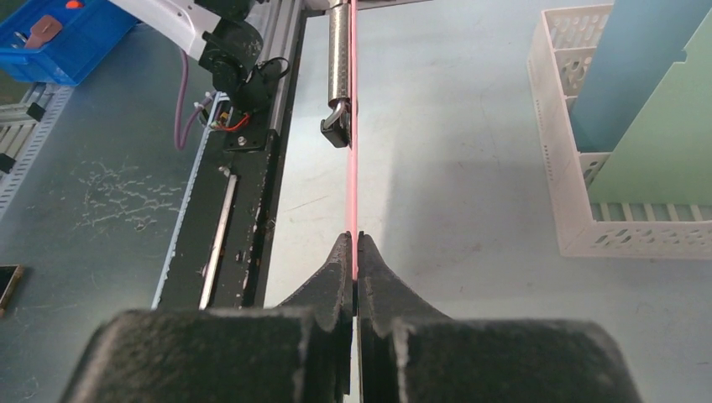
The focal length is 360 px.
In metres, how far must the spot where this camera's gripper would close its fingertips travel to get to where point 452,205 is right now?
0.350

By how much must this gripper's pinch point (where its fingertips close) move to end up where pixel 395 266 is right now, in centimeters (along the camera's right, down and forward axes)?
(4.6, 6.4, 30.0)

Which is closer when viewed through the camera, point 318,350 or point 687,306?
point 318,350

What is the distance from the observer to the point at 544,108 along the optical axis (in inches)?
18.96

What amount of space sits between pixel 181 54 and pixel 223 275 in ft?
1.646

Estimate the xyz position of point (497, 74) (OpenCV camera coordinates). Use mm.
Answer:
(218, -201, 568)

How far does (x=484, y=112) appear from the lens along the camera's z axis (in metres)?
0.537

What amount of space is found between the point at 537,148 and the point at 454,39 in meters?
0.256

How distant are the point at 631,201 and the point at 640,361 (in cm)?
18.0

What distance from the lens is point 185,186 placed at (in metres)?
0.563

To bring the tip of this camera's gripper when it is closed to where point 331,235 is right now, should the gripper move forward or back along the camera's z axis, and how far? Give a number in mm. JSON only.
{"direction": "forward", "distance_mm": 335}

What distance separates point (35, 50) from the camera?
65.7 centimetres

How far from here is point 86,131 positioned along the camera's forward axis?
0.667 metres

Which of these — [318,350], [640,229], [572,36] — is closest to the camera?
[318,350]

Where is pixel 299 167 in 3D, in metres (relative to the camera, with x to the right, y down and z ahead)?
(-0.090, -0.052, 0.548)

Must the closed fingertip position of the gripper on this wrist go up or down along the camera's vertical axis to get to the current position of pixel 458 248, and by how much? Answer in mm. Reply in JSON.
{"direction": "down", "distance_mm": 41}

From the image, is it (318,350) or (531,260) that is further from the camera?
(531,260)

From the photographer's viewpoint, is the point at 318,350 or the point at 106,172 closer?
the point at 318,350

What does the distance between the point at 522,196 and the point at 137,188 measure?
0.580 meters

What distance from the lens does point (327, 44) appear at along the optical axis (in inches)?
26.44

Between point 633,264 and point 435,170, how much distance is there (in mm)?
254

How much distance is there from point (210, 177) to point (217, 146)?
6.0cm

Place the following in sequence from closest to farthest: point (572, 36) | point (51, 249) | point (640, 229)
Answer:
point (640, 229)
point (572, 36)
point (51, 249)

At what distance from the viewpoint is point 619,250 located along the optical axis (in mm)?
397

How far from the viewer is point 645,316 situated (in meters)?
0.378

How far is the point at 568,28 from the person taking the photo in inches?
19.90

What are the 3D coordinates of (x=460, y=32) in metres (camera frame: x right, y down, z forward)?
(0.176, -0.295, 0.626)
